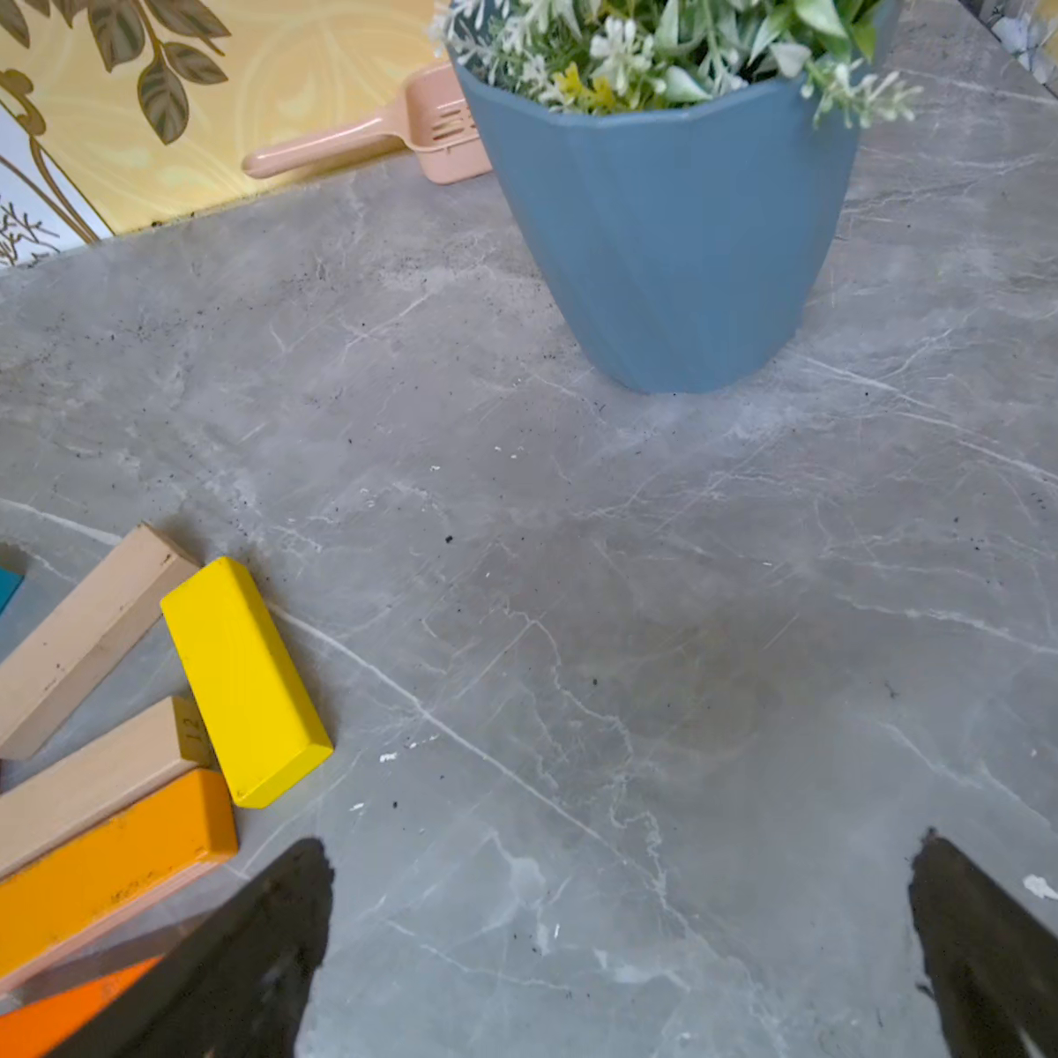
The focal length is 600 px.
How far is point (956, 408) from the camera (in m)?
0.25
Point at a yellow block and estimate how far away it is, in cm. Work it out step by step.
Location: (241, 679)
Opposite edges: (191, 578), (291, 787)
Size in pixels = sqrt((291 - 191)**2 + (787 - 578)**2) = 232 px
Actual size ~ 9.2 cm
Distance from the camera = focal length * actual size / size in pixels = 600 * 9.2 / 232 = 23.8 cm
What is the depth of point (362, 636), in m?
0.24
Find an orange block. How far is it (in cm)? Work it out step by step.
Location: (90, 883)
Opposite edges: (62, 846), (110, 930)
Size in pixels = sqrt((110 - 62)**2 + (930 - 846)**2) = 97 px
Actual size ~ 3.3 cm
Distance from the camera = focal length * actual size / size in pixels = 600 * 3.3 / 97 = 20.4 cm
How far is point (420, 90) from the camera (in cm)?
38.7
